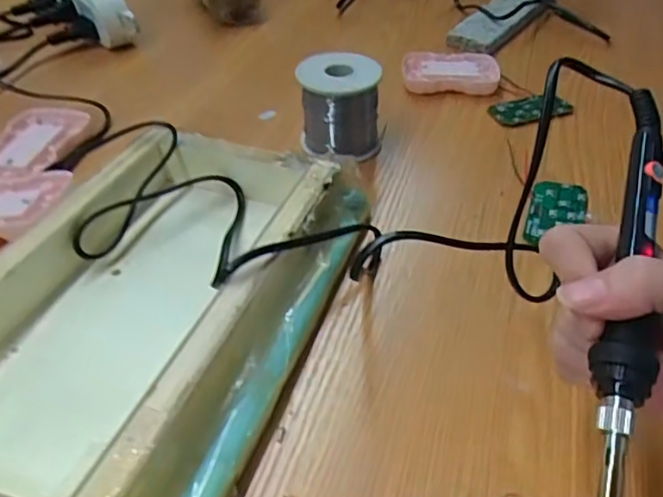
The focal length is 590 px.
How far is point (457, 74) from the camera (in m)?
0.55
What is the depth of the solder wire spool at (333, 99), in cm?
45.6
